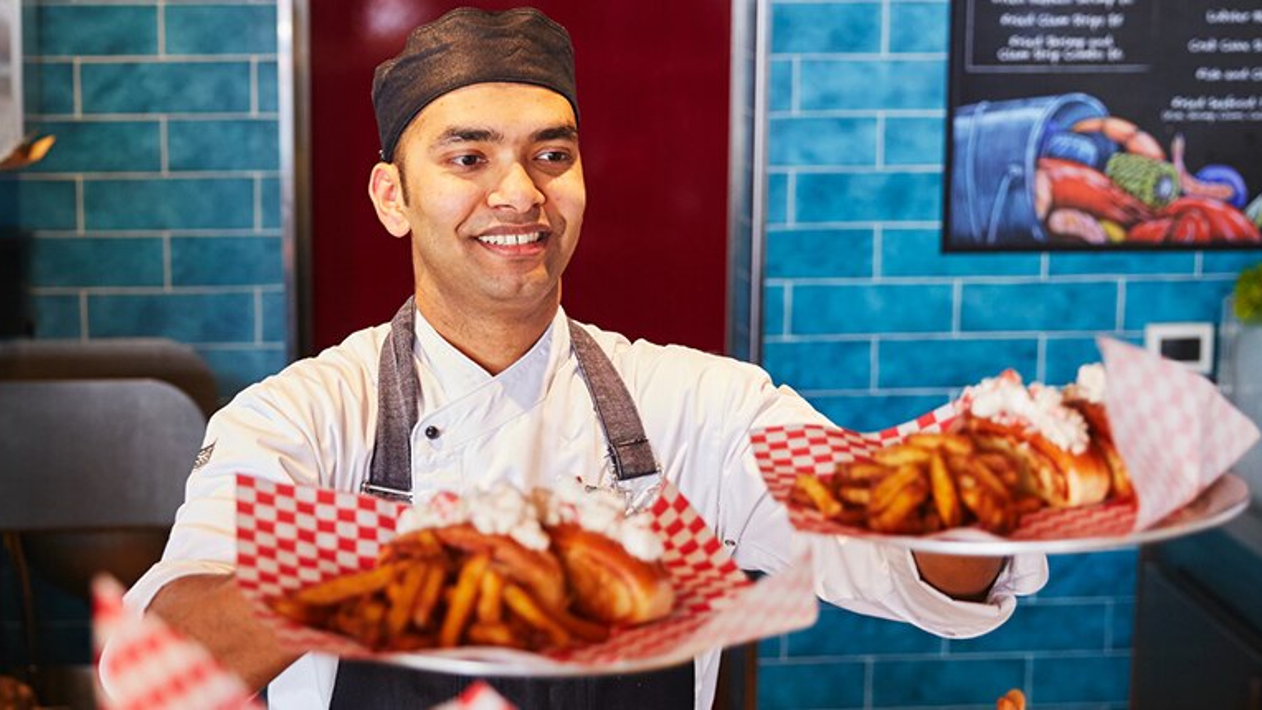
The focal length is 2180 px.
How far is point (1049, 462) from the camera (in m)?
1.862
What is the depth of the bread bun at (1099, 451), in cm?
190.1
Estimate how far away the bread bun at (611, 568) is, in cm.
163.5
